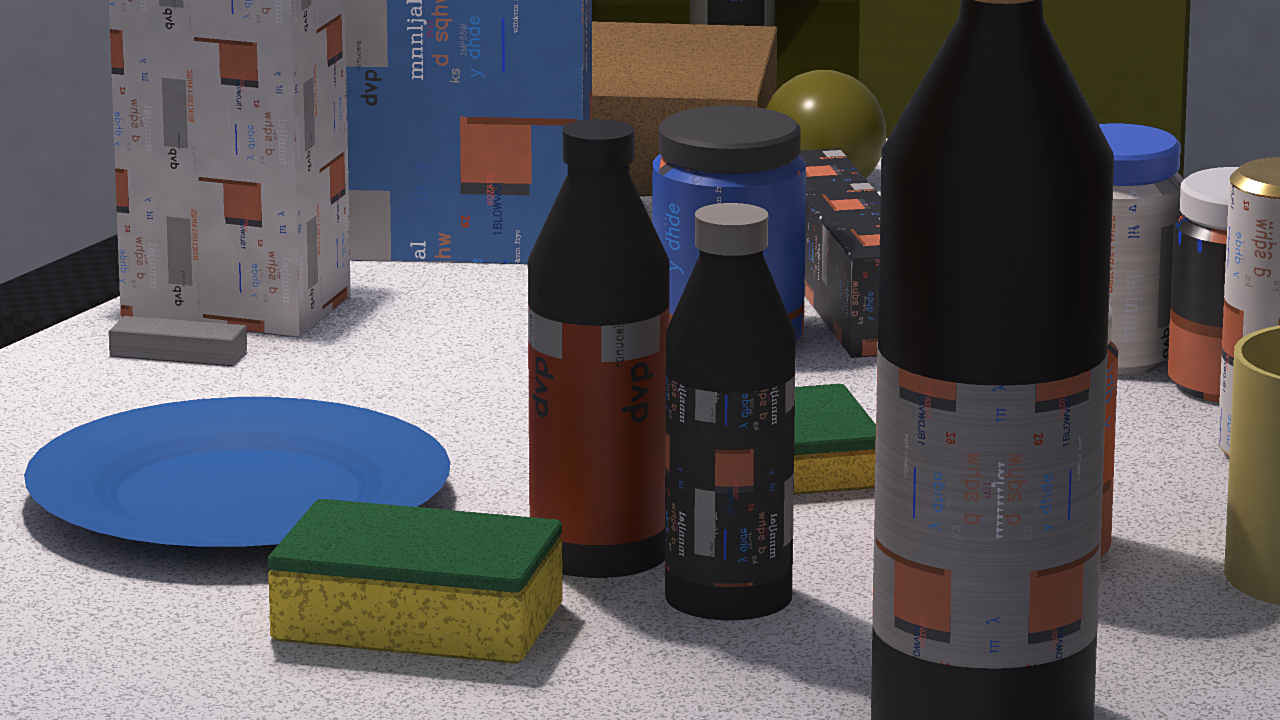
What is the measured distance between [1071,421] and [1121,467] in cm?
34.7

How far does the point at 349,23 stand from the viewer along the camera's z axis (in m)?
2.362

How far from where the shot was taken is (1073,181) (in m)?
1.748

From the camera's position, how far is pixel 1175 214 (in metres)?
2.222

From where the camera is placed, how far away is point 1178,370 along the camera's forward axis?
2.210m

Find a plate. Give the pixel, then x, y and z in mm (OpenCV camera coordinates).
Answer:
[230, 468], at (-183, 49, 2110)

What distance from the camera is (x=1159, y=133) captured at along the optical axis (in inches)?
88.06

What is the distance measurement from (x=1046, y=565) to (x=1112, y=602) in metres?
0.184

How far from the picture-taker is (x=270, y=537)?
2007mm

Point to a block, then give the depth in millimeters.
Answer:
[178, 340], 2253 millimeters

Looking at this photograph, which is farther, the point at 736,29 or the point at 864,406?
the point at 736,29

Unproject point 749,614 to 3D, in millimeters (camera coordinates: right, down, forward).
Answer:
(45, 106, 1954)

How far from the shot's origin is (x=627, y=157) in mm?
1958

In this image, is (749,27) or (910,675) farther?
(749,27)

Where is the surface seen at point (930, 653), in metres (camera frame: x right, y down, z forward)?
(0.112, 0.113, 1.810)

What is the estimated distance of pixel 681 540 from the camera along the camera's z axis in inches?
76.82

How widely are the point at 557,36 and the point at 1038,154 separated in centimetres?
64.8

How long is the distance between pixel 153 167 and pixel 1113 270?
1.533 feet
